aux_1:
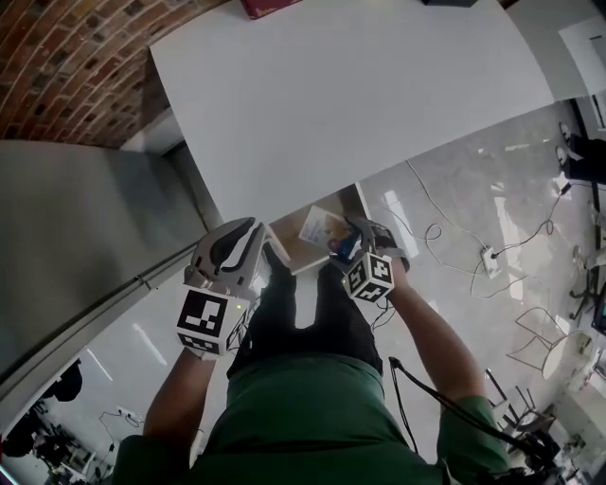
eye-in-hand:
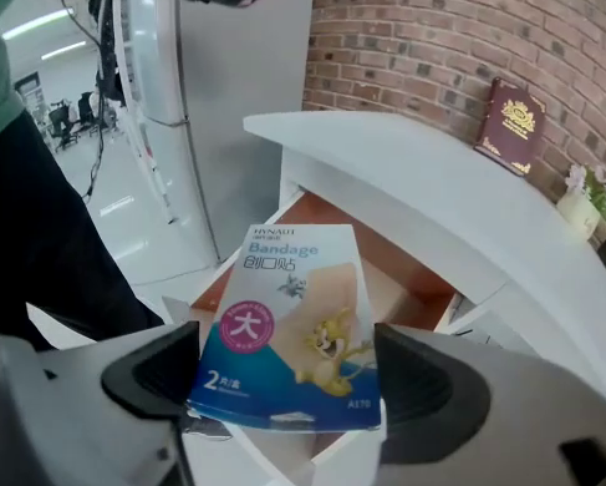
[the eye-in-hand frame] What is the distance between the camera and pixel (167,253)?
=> 50.2 inches
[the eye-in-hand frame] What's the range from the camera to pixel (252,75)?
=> 18.0 inches
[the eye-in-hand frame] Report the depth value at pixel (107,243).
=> 45.4 inches
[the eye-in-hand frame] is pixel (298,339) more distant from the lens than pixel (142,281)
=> No
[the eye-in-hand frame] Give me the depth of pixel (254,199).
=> 32.2 inches
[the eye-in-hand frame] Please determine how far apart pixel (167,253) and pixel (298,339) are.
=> 63.3 inches
